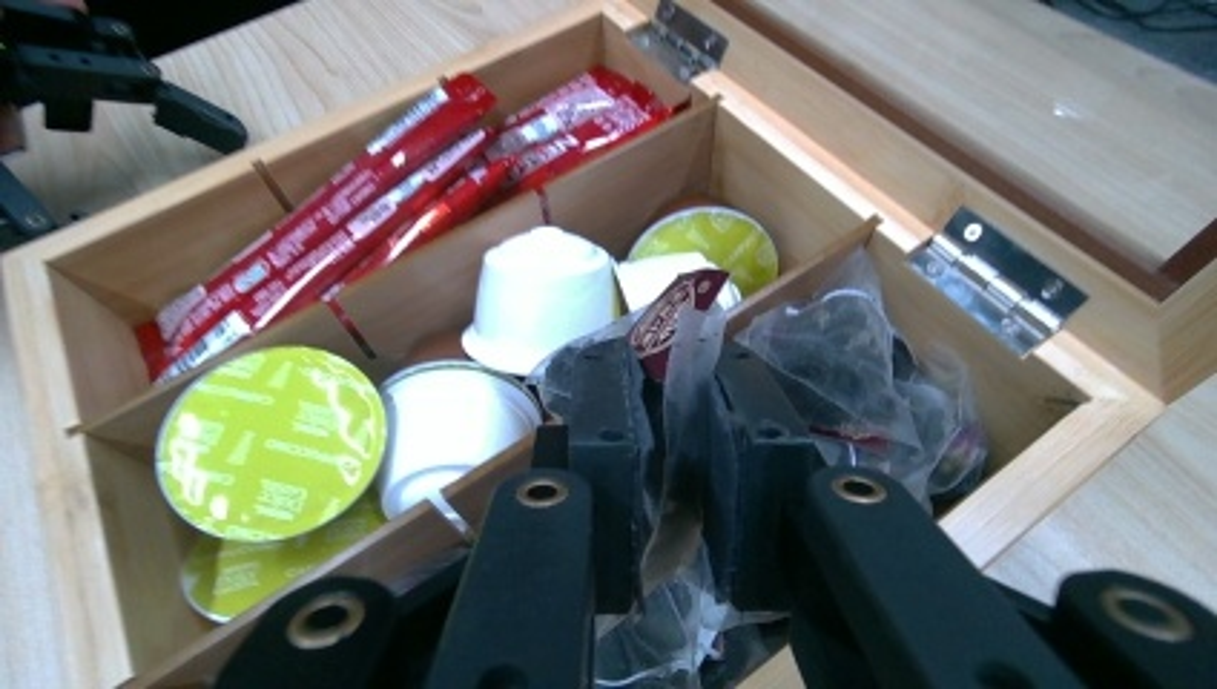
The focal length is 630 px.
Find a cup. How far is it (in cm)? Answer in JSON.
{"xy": [546, 285], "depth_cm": 17.4}
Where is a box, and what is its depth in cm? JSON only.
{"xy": [796, 142], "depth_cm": 19.3}
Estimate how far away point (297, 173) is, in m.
0.214
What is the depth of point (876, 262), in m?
0.179
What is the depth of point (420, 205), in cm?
20.2
